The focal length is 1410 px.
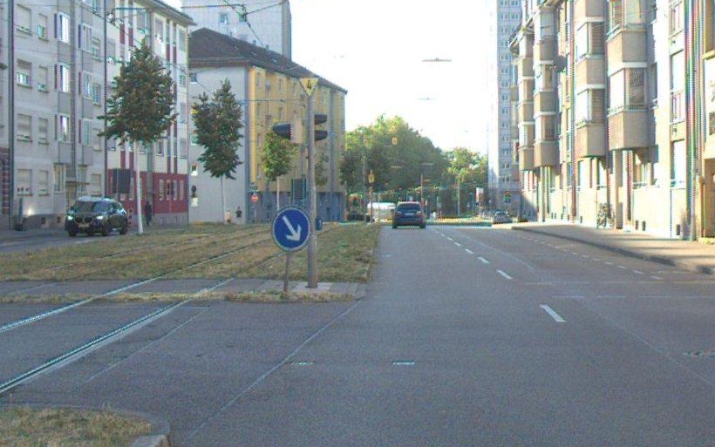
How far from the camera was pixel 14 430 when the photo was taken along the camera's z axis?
8.61 metres

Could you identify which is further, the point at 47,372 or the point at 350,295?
the point at 350,295

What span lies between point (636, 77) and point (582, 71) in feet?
36.4

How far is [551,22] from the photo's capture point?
257 feet

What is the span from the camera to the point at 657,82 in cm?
4938

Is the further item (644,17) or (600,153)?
(600,153)

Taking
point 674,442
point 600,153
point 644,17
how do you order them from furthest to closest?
point 600,153 > point 644,17 > point 674,442

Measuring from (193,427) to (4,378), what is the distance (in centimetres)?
309

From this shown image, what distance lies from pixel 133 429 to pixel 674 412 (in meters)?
3.80

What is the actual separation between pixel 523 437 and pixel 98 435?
8.60ft

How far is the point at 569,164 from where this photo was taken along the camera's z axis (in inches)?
2906

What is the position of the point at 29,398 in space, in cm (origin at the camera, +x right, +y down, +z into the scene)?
(-238, 121, 1044)

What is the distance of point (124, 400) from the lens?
10367mm

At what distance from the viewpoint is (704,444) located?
339 inches

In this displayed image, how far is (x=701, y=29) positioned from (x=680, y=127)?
12.4 ft

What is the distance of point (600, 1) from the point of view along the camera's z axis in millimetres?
59427

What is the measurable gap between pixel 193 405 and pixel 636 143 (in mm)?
41530

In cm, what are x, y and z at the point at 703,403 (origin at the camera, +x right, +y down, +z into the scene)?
(258, 128, 1040)

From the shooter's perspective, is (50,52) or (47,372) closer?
(47,372)

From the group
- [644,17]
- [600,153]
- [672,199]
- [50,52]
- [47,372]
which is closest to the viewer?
[47,372]

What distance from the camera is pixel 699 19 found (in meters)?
41.5

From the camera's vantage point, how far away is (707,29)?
4102 cm

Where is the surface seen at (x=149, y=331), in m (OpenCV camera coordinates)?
(-2.28, 1.13, 15.72)
